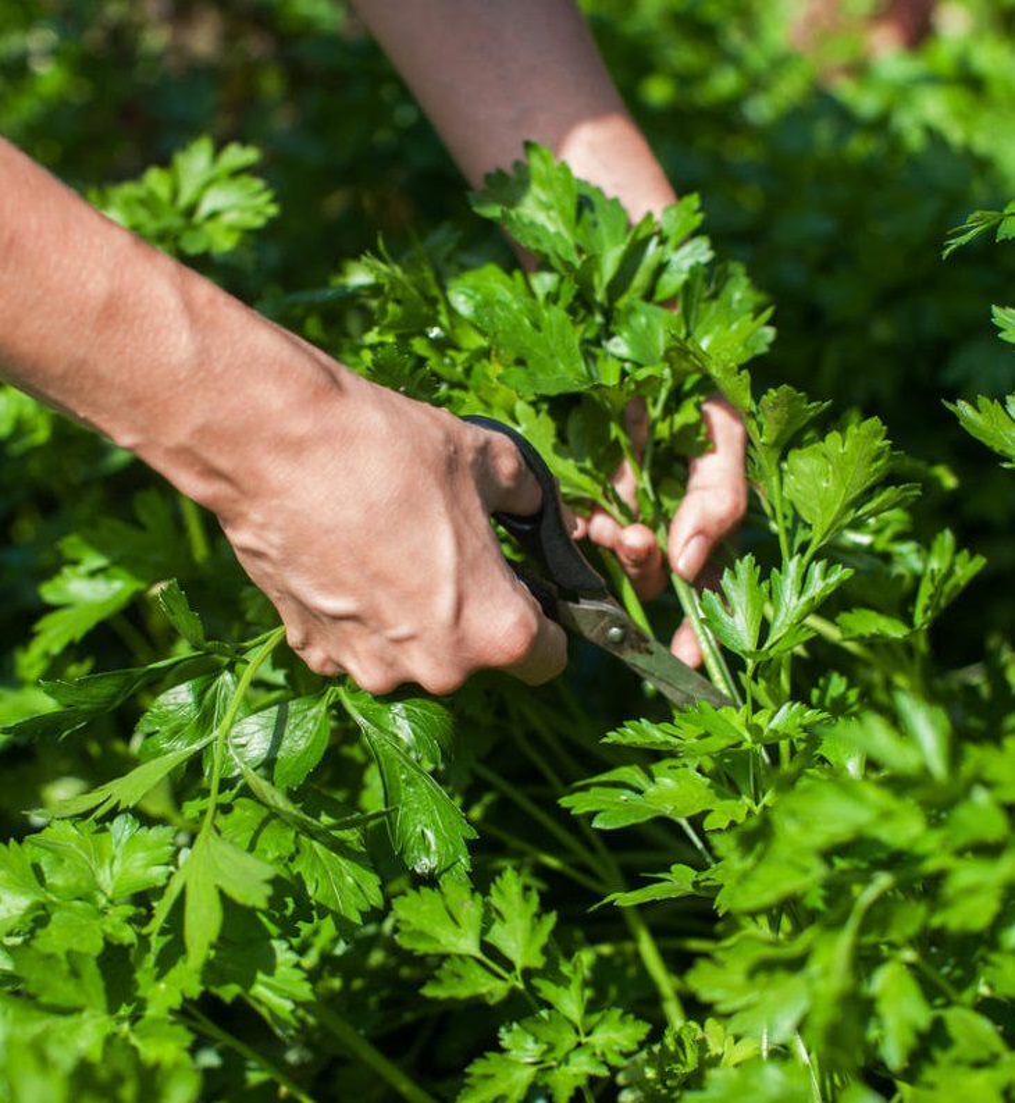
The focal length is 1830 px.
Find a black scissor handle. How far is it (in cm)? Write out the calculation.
Pixel: (545, 523)
Endpoints: (492, 417), (579, 593)
Span in the image = sqrt((579 - 492)^2 + (593 - 417)^2) = 196 px
Actual span: about 6.2 cm
Depth = focal length * actual span / span in the image = 1830 * 6.2 / 196 = 57.9 cm
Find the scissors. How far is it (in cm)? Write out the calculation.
Pixel: (588, 587)
Endpoints: (463, 417), (680, 704)
Span in the image = sqrt((680 - 463)^2 + (704 - 417)^2) = 360 px
Actual span: about 11.5 cm
Depth = focal length * actual span / span in the image = 1830 * 11.5 / 360 = 58.5 cm
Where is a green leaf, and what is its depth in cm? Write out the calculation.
Pixel: (412, 794)
Endpoints: (344, 690), (449, 870)
Span in the image = sqrt((449 - 344)^2 + (870 - 690)^2) = 208 px
Actual span: about 6.3 cm
Depth = focal length * actual span / span in the image = 1830 * 6.3 / 208 = 55.4 cm
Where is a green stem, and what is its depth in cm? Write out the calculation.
Pixel: (616, 885)
Endpoints: (516, 732), (683, 1021)
Span in the image = sqrt((683 - 516)^2 + (1021 - 732)^2) = 334 px
Actual span: about 11.5 cm
Depth = focal length * actual span / span in the image = 1830 * 11.5 / 334 = 63.0 cm
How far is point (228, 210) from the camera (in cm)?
73.8
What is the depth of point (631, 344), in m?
0.61
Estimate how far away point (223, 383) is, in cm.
49.8
